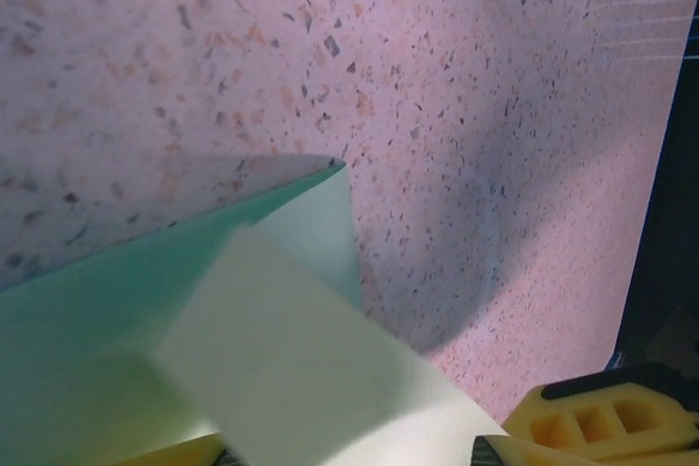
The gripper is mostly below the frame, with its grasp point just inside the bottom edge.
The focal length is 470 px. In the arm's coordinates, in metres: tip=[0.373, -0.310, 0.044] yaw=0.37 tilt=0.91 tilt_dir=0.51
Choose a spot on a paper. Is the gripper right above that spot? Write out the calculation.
Paper: at (348, 424)
Spot straight below the gripper: (359, 457)
Offset right in the image ≈ -0.005 m
Offset up in the image ≈ 0.012 m
Image right, in the arm's axes = (cos(yaw), sin(yaw)) = (cos(0.37), sin(0.37)) = (0.932, 0.362)
Image up, in the arm's axes = (-sin(yaw), cos(yaw)) = (-0.362, 0.932)
Move = offset right · image right + offset up · image up = -0.005 · (0.932, 0.362) + 0.012 · (-0.362, 0.932) = (-0.009, 0.009) m
New position = tip + move = (0.373, -0.310) + (-0.009, 0.009) = (0.364, -0.301) m
Length of the move = √((-0.009)² + 0.009²) = 0.013 m
Lined up (within 0.02 m)? 0.013 < 0.02, so yes
